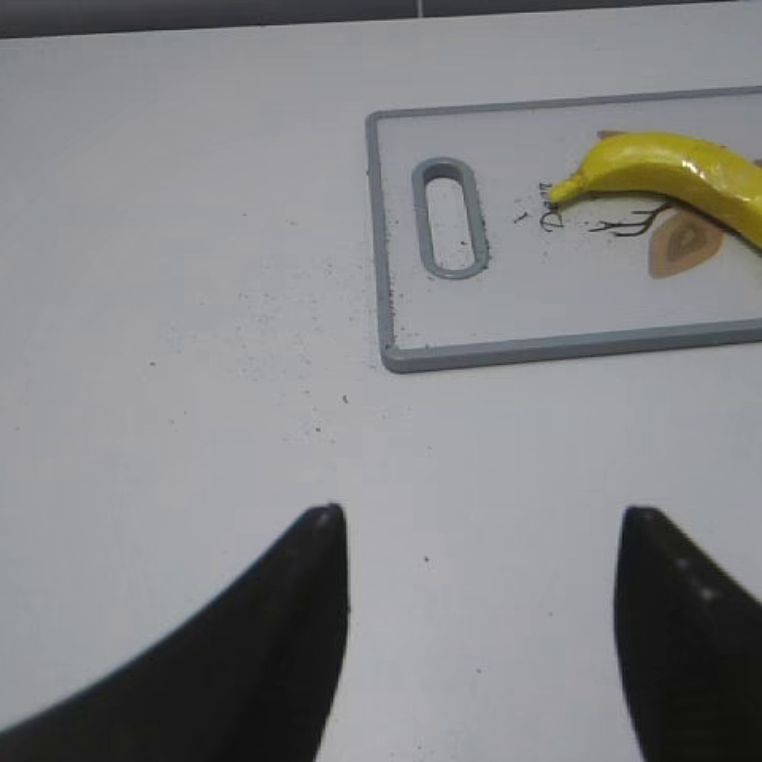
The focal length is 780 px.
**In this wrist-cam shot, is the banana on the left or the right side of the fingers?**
right

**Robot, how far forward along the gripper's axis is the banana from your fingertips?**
37.5 cm

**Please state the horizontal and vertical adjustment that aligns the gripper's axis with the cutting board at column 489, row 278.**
right by 0.9 cm and down by 4.2 cm

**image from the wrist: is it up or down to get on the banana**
up

